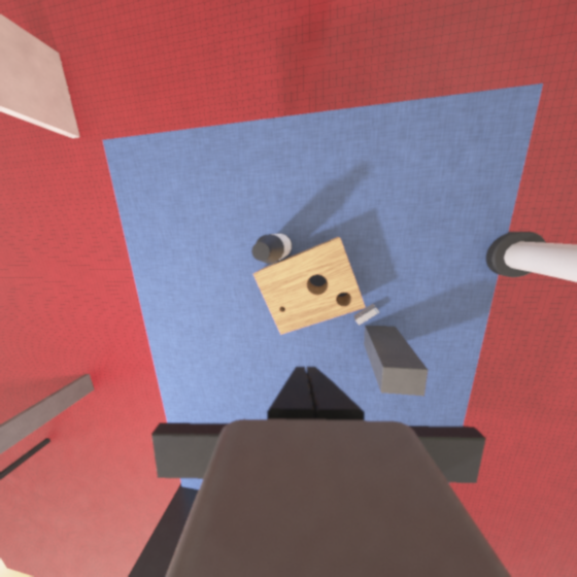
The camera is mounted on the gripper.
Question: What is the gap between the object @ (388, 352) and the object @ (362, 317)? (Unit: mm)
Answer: 21

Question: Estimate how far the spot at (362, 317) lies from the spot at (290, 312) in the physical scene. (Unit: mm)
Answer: 167

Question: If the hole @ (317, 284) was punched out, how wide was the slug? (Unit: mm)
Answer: 45

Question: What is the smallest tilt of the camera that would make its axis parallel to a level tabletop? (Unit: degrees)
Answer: 72

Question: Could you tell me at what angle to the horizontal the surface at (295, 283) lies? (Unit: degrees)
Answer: 0

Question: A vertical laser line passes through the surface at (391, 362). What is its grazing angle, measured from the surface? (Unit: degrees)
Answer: 1

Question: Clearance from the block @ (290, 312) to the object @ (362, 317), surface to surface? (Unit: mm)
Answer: 29

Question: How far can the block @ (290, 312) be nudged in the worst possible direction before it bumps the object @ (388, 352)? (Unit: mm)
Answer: 72

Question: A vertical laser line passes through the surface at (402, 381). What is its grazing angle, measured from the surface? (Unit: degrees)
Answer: 90

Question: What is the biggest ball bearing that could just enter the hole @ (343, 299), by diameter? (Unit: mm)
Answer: 32

